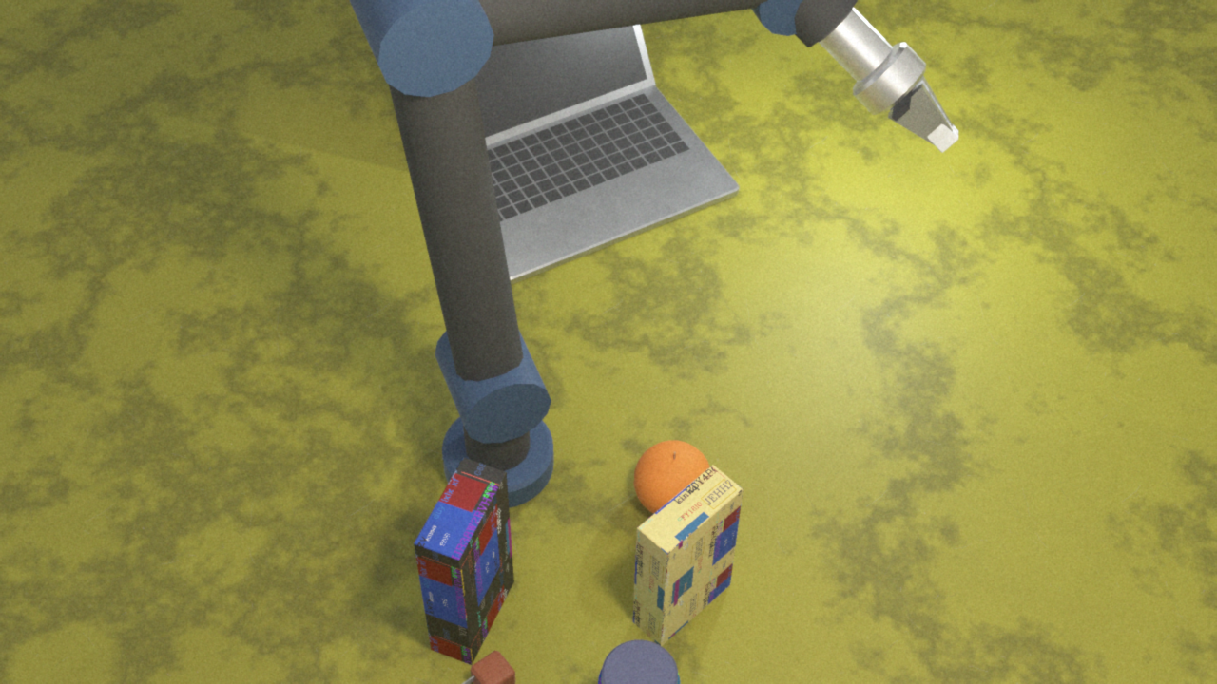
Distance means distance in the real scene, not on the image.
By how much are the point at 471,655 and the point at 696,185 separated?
2.147 ft

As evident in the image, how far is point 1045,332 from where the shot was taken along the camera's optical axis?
171.1 centimetres

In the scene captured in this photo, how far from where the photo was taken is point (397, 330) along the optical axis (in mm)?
1704

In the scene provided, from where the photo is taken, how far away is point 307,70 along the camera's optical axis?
197.0 cm

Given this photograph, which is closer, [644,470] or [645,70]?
[644,470]

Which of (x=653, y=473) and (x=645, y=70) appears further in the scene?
(x=645, y=70)

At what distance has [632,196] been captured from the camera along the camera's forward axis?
181.9 centimetres

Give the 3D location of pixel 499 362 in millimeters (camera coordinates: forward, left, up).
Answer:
(1415, 98, -18)

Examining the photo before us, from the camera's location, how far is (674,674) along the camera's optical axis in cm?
132.6

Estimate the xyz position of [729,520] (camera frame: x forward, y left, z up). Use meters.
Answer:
(1.400, -0.108, -0.159)

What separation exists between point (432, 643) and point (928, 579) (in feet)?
1.568

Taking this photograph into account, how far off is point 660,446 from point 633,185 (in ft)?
1.362

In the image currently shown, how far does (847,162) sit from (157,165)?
820mm

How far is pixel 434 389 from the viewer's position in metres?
1.653

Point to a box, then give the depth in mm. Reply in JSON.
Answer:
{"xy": [466, 560], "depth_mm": 1327}

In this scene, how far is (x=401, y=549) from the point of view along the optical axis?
1.529 m

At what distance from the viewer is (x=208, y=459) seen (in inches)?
62.75

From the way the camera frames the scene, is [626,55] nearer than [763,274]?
No
